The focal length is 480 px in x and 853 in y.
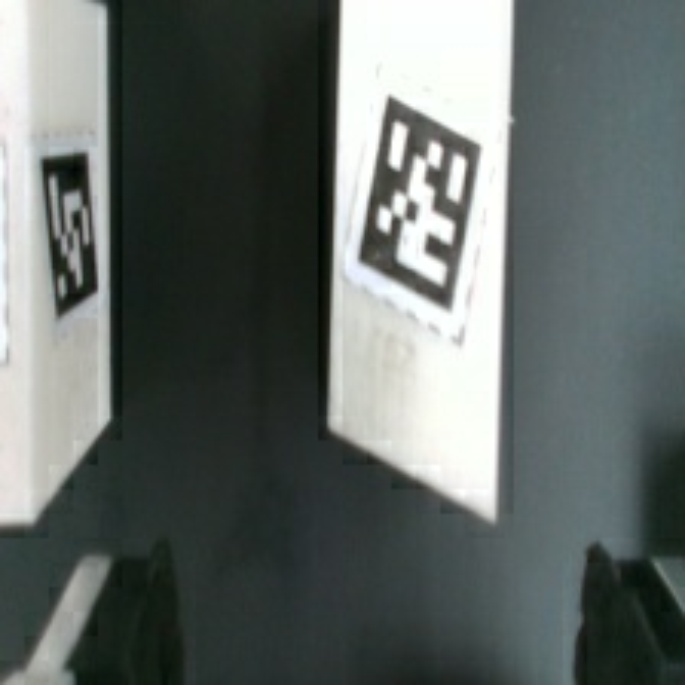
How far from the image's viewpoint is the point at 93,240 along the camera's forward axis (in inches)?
4.84

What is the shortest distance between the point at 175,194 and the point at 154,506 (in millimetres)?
48

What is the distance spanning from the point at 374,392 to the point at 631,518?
0.083m

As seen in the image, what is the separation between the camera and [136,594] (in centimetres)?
7.3

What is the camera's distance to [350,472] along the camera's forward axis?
0.132 meters

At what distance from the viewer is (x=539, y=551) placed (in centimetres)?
13.2

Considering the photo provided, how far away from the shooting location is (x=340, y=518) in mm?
131

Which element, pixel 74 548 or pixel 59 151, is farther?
pixel 74 548

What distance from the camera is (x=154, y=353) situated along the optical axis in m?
0.131

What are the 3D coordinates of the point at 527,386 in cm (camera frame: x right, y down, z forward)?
(4.9, 0.8, 13.3)

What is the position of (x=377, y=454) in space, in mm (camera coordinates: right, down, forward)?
(6, 13, 97)

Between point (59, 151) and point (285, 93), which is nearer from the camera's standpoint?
point (59, 151)

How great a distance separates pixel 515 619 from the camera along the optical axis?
13.1 centimetres

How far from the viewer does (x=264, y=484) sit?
0.430 ft

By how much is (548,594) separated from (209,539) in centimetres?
9.2

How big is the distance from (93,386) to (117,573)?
0.055 meters

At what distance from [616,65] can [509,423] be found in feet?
0.207

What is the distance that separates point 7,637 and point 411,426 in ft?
0.378

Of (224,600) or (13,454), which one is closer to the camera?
(13,454)

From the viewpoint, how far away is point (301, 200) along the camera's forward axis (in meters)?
0.132

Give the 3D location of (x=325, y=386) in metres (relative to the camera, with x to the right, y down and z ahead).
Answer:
(-0.006, 0.008, 0.131)
